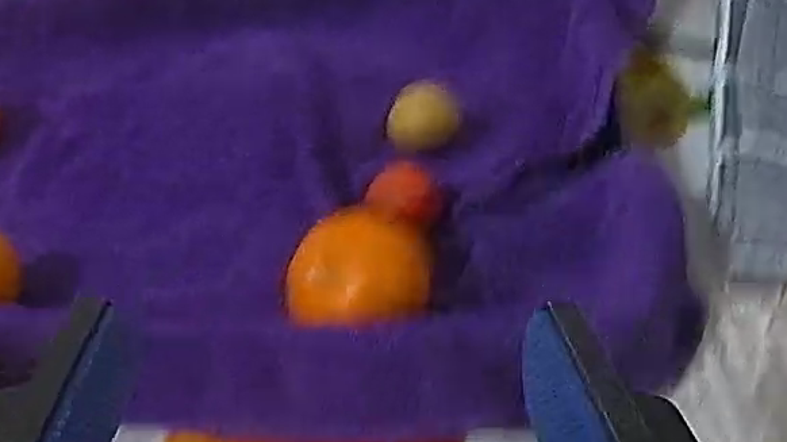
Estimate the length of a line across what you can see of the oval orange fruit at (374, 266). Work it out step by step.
Actual size ~ 3.9 cm
Edges: (288, 266), (432, 266)
Apparent size = 432 - 288 = 144 px
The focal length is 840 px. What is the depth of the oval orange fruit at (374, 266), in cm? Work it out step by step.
Depth = focal length * actual size / apparent size = 840 * 3.9 / 144 = 22.8 cm
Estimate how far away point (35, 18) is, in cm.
39.7
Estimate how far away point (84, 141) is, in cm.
33.9
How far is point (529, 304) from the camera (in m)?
0.23
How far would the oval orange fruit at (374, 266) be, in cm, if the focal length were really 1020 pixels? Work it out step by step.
Depth = focal length * actual size / apparent size = 1020 * 3.9 / 144 = 27.6 cm
